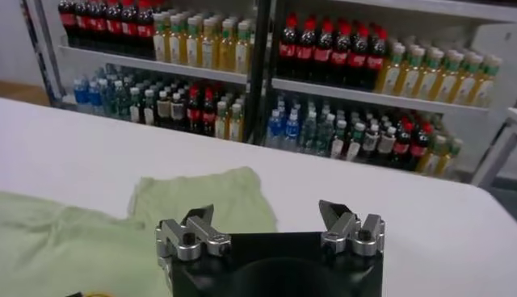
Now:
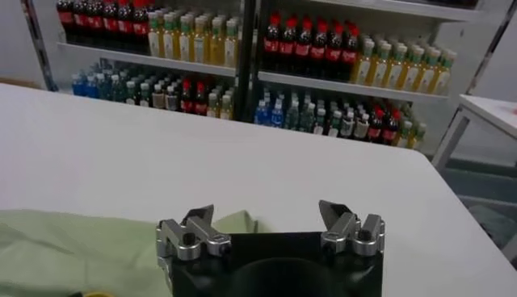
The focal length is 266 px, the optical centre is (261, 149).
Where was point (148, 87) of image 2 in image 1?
[153, 94]
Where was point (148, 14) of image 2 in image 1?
[153, 15]
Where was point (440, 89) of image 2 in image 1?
[481, 101]
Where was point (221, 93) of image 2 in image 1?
[231, 101]
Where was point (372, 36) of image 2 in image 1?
[401, 40]
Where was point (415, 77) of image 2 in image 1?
[452, 87]
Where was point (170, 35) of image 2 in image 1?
[177, 39]
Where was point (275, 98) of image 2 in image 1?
[290, 108]
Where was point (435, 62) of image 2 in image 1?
[476, 69]
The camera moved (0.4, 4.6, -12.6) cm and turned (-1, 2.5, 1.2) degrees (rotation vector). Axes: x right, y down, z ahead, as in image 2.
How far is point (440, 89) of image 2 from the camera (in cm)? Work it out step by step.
Same point in image 1: (481, 101)
Lens distortion: small
Without the rotation = (481, 101) rotated by (1, -2.5, -1.2) degrees = (462, 94)
Parallax in x = 462 - 440 = 22 px
Pixels from centre = 462 - 261 = 201 px
Depth = (focal length * move right - pixels from centre * move ahead) / parallax = (266 * 0.4 - 201 * (-12.6)) / 22 = (106.4 - (-2532.6)) / 22 = 2639 / 22 = 120.0 cm
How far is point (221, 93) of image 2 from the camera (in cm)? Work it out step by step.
Same point in image 1: (231, 101)
Lens distortion: small
Without the rotation = (231, 101) rotated by (1, -2.5, -1.2) degrees = (218, 97)
Parallax in y = 97 - 93 = 4 px, too small to triangulate
Depth: about 141.7 cm
